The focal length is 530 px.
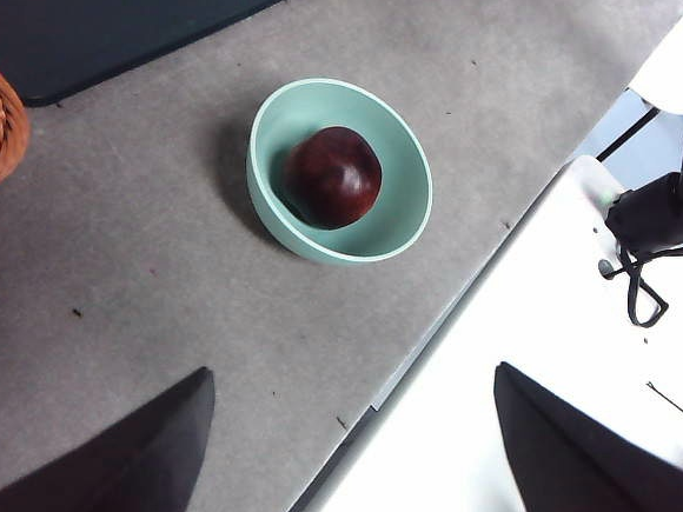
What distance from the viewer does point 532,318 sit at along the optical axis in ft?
1.377

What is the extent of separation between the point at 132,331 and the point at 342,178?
0.142m

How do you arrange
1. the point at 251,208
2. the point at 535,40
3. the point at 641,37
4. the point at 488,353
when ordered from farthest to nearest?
the point at 641,37 → the point at 535,40 → the point at 488,353 → the point at 251,208

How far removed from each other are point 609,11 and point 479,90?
0.937 feet

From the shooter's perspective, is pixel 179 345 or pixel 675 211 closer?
pixel 179 345

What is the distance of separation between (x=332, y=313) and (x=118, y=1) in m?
0.241

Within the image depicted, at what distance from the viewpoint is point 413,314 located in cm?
37.2

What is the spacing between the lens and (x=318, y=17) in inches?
16.64

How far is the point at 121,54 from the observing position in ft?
1.089

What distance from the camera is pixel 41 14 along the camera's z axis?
320 mm

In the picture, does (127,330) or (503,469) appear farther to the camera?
(503,469)

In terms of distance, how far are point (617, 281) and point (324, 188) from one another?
1.026ft

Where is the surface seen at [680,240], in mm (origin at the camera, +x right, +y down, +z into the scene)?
(280, -13, 437)

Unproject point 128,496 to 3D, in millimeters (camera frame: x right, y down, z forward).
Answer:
(-34, 38, 87)

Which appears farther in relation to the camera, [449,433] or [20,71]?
[449,433]

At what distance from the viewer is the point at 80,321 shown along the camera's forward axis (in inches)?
11.03

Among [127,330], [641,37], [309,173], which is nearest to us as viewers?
[127,330]

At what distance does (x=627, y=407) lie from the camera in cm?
43.5

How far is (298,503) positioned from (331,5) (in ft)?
1.200

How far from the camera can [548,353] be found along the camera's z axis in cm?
41.5

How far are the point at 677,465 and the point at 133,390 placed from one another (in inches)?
17.05

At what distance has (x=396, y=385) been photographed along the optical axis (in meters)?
0.355

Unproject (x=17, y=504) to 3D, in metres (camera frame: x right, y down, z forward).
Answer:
(-0.043, 0.033, 0.073)
